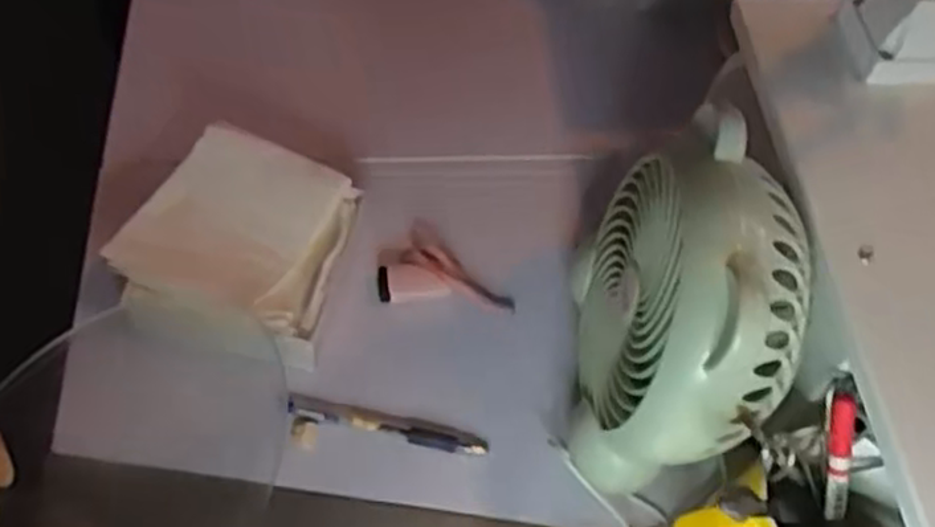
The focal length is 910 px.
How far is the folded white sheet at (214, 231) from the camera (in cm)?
62.6
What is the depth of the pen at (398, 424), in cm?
57.3
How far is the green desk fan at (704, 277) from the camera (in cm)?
52.7
